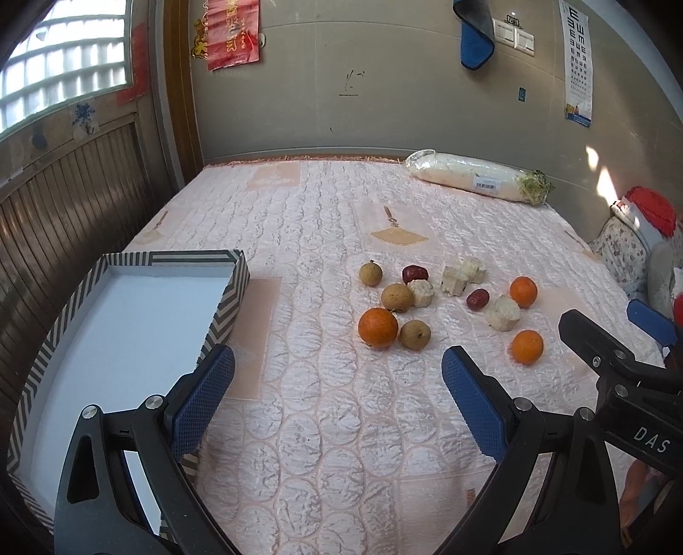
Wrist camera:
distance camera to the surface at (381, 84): 57.4 centimeters
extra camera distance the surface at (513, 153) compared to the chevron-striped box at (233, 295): 44.3 centimeters
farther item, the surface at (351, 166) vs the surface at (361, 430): the surface at (351, 166)
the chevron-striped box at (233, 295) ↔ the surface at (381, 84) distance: 68.7 centimeters
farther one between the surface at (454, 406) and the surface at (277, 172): the surface at (277, 172)
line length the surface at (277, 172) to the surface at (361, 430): 50.2 centimeters
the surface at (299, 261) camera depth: 29.3 centimeters
